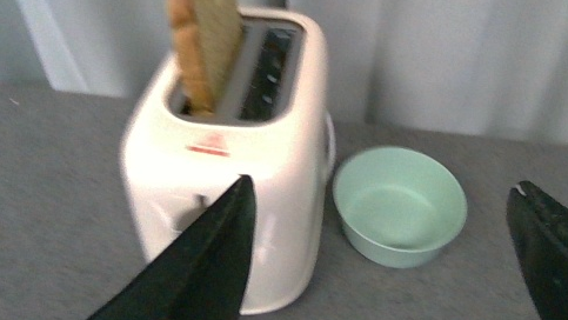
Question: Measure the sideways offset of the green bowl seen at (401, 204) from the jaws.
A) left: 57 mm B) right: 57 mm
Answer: B

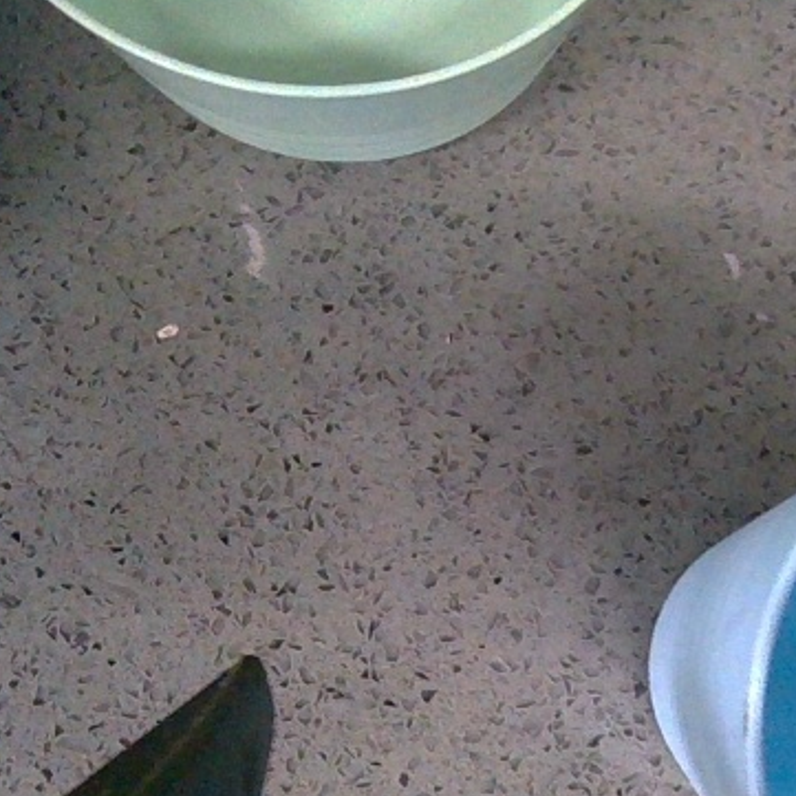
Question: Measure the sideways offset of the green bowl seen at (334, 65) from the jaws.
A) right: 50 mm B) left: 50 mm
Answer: B

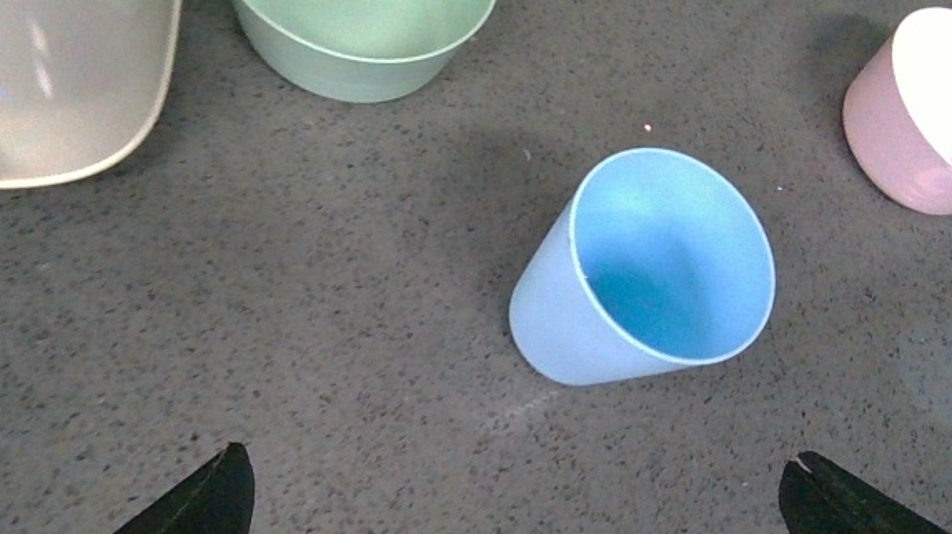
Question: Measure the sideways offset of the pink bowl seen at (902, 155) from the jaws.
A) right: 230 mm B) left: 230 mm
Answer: A

